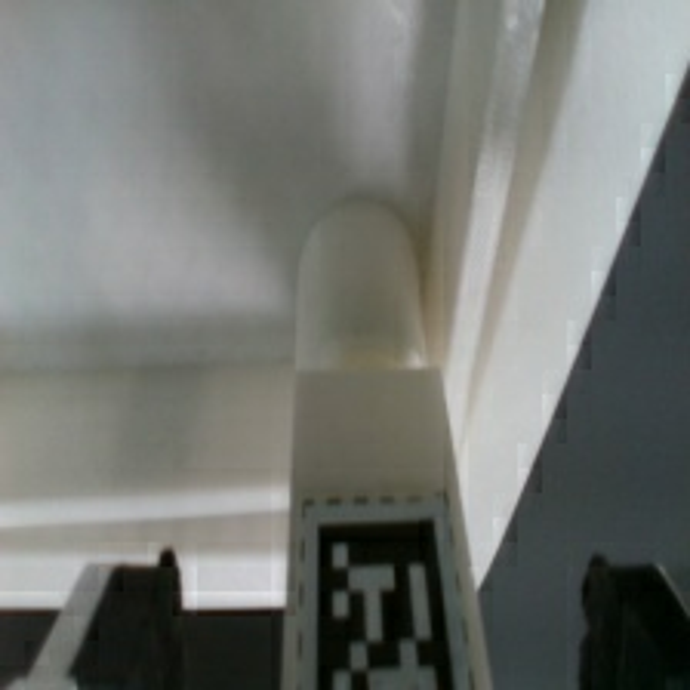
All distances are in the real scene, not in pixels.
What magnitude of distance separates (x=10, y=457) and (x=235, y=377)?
0.061 meters

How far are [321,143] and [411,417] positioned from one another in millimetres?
46

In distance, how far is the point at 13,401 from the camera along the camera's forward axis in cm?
14.0

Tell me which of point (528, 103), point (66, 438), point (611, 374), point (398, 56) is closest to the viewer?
point (528, 103)

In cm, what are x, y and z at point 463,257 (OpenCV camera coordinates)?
(2.5, -1.0, 10.6)

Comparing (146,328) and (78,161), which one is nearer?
(78,161)

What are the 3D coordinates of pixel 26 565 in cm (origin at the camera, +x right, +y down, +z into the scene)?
(-9.4, 3.7, 14.2)

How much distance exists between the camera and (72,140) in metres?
0.115

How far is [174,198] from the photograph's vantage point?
0.407 ft

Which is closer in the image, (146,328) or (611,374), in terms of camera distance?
(146,328)

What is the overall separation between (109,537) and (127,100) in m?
0.070

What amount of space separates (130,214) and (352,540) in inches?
3.10

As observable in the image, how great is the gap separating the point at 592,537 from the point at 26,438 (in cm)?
21.3

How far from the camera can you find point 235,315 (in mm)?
143

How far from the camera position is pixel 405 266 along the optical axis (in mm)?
126

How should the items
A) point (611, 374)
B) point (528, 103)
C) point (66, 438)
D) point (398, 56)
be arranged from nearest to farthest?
1. point (528, 103)
2. point (398, 56)
3. point (66, 438)
4. point (611, 374)

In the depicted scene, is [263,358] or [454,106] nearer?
[454,106]

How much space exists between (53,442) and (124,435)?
19mm

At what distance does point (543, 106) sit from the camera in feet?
0.290

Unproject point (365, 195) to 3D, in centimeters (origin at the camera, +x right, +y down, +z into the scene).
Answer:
(0.4, -2.1, 12.7)

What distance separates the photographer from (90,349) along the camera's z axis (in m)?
0.144

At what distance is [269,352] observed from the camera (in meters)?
0.150

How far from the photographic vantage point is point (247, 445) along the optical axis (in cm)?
14.2
